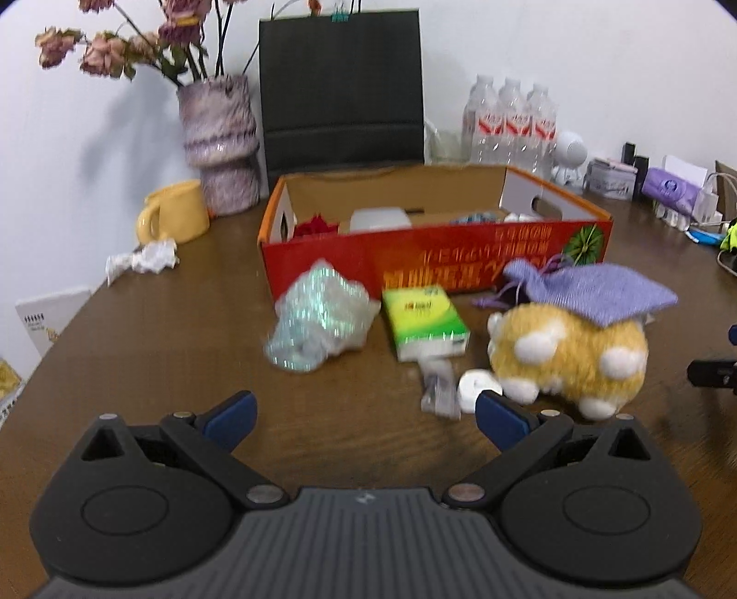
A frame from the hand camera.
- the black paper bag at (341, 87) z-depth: 0.454 meters
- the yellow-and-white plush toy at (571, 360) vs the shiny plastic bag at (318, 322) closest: the yellow-and-white plush toy
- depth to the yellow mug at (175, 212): 0.433 meters
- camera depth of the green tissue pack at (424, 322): 0.237 meters
